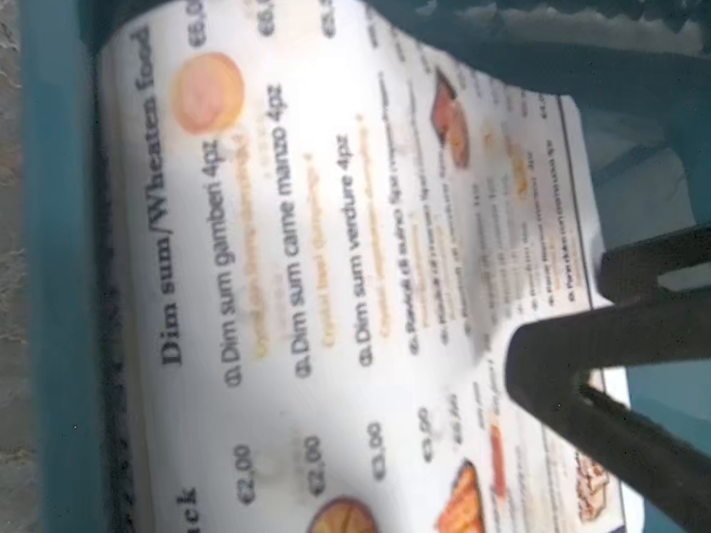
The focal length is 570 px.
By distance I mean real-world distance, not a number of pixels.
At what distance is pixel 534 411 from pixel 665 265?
9.0 centimetres

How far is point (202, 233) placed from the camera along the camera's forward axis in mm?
94

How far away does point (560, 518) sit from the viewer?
162 millimetres

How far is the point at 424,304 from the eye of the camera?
11.8 cm

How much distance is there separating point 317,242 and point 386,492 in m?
0.044

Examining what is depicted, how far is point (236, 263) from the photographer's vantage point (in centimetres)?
9.5

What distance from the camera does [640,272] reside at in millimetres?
196

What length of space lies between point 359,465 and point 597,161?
14.7 cm

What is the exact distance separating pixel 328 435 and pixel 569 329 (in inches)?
2.09

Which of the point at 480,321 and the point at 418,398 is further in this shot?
the point at 480,321

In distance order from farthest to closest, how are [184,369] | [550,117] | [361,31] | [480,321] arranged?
[550,117] > [480,321] > [361,31] > [184,369]

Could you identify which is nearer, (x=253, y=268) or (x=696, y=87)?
(x=253, y=268)

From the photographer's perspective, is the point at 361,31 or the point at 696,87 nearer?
the point at 361,31

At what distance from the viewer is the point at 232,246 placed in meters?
0.095

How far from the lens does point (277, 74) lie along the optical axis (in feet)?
0.333

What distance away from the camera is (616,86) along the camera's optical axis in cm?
21.5

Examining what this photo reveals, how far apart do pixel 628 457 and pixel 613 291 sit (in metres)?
0.094

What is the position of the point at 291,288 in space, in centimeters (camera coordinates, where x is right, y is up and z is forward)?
(-1.2, -0.4, 9.9)

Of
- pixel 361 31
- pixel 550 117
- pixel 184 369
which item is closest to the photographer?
pixel 184 369

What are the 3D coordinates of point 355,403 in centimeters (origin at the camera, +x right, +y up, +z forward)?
(-0.1, -2.3, 10.3)

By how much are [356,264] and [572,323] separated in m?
0.045

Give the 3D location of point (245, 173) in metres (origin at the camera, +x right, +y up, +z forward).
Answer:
(-0.020, 0.015, 0.097)

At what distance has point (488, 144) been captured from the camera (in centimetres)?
16.0
